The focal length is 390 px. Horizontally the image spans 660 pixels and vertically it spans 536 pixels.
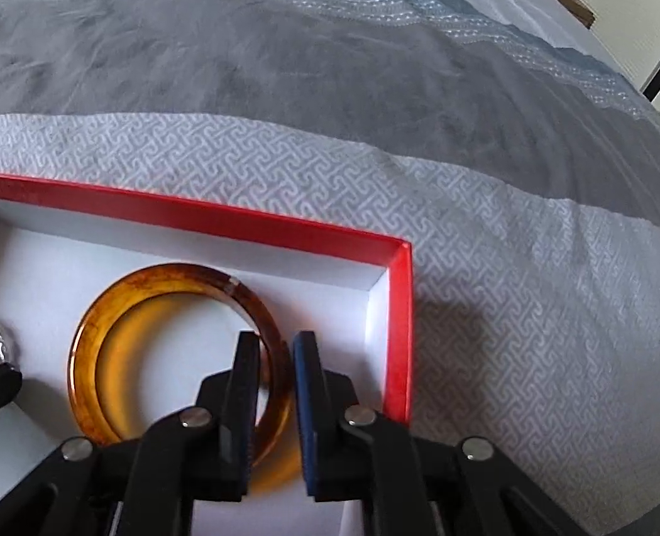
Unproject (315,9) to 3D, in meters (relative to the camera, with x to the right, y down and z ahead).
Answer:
(-0.005, -0.184, 0.232)

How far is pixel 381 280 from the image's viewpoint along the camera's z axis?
12.5 cm

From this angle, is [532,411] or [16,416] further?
[532,411]

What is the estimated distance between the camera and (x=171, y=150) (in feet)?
0.479

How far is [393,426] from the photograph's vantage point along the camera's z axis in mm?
78

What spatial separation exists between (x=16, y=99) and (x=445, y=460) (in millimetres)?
245

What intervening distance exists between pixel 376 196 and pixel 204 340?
8.9cm

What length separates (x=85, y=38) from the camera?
175 millimetres

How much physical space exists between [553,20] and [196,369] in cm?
61.0

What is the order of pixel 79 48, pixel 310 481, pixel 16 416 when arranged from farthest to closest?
1. pixel 79 48
2. pixel 16 416
3. pixel 310 481

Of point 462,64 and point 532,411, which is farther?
point 462,64

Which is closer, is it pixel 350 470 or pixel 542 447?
pixel 350 470

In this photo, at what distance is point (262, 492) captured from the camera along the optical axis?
10.5 centimetres

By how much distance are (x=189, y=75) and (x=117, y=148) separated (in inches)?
2.39

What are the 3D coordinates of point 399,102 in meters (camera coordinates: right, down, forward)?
(0.040, -0.089, 0.194)

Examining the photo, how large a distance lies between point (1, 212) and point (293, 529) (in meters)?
0.156

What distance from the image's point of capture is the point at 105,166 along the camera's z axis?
0.136m

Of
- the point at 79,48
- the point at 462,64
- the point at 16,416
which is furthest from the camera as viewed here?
the point at 462,64

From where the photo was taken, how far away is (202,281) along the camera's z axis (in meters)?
0.119

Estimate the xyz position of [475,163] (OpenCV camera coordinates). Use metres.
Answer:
(0.076, -0.052, 0.185)

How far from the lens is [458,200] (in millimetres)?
169

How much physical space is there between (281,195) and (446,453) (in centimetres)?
10.9

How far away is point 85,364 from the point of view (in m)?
0.103
